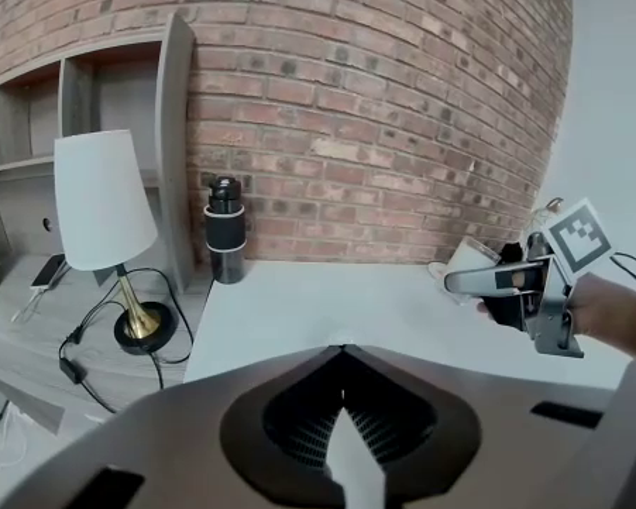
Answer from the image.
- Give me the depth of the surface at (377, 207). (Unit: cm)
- roughly 61.6 cm
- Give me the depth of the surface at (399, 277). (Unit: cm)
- roughly 66.9 cm
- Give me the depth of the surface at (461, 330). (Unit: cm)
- roughly 47.7 cm
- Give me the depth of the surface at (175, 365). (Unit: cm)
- roughly 33.9 cm
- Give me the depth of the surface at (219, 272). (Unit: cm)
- roughly 51.1 cm
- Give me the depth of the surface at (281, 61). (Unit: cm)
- roughly 38.1 cm
